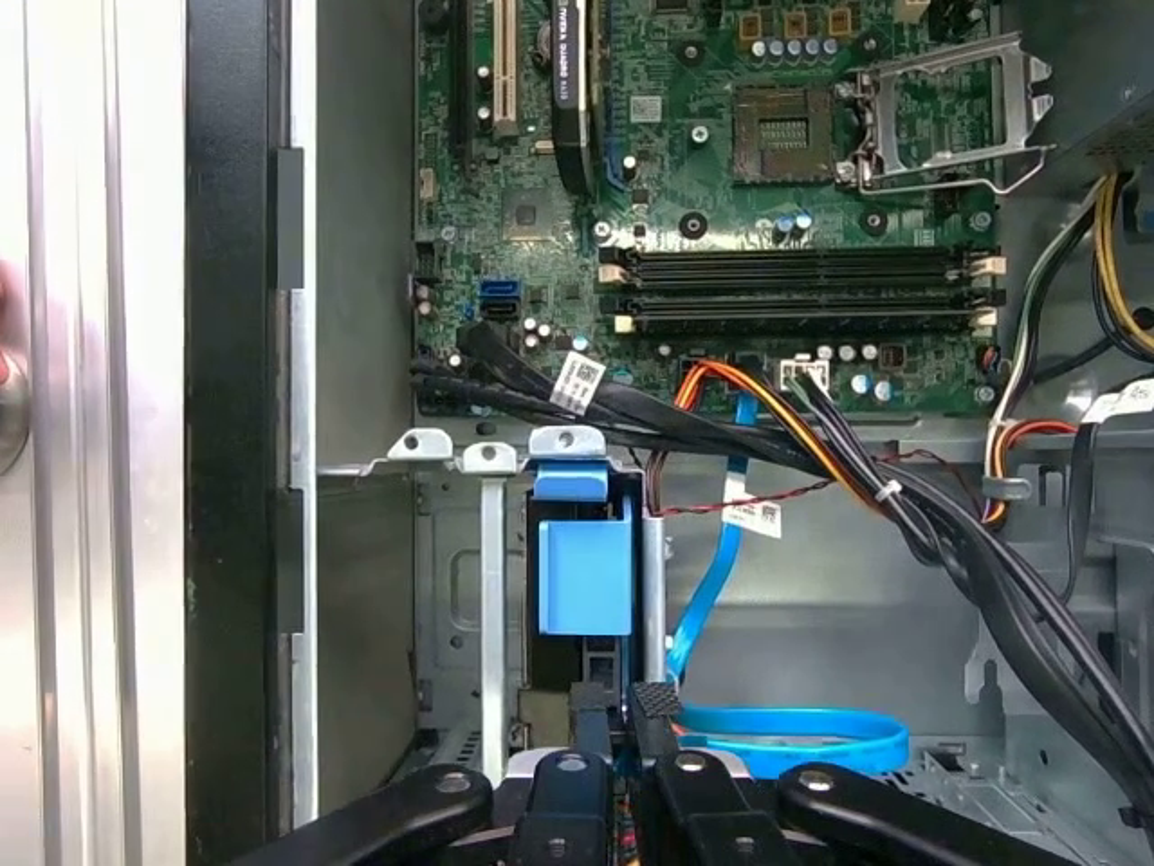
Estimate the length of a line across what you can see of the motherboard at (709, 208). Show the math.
Physical span ≈ 24.4 cm
Endpoints: (417, 208), (994, 208)
Span in pixels = 994 - 417 = 577 px
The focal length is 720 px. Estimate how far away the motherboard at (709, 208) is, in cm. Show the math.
Distance = focal length · physical span / span in pixels = 720 · 24.4 / 577 = 30.4 cm
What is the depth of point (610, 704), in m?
0.160
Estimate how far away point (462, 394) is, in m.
0.262
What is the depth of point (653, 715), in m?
0.143
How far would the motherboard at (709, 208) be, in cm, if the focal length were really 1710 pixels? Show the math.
Distance = focal length · physical span / span in pixels = 1710 · 24.4 / 577 = 72.3 cm
